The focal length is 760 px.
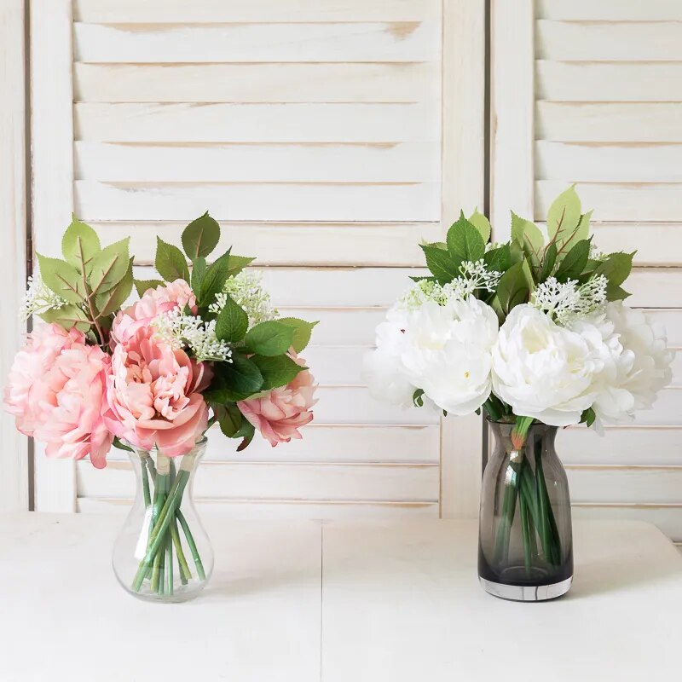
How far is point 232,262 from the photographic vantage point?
868mm

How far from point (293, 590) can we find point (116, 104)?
2.50 feet

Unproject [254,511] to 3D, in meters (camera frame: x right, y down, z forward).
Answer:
(-0.14, 0.27, 1.19)

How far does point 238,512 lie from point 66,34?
2.54 feet

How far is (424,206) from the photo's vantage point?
3.82ft

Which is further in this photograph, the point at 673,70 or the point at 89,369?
the point at 673,70

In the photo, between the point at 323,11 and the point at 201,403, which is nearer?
the point at 201,403

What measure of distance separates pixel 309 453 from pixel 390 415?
139 millimetres

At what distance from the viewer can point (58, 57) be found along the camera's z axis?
3.79ft

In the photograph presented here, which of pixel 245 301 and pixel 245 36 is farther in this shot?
pixel 245 36

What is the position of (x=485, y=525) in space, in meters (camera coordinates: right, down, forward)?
(0.16, 0.21, 0.87)

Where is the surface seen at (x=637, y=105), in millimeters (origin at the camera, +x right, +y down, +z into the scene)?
(446, -355, 1151)

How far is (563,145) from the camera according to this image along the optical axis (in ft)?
3.79

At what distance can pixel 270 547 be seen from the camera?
105 cm

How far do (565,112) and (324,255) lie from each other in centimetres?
42

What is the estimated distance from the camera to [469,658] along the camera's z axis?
0.75 meters

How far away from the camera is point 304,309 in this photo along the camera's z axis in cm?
118

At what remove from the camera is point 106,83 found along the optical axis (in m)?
1.16

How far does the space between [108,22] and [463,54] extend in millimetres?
537

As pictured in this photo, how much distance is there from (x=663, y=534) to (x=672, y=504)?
0.09 metres

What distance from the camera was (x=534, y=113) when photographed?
3.77 feet
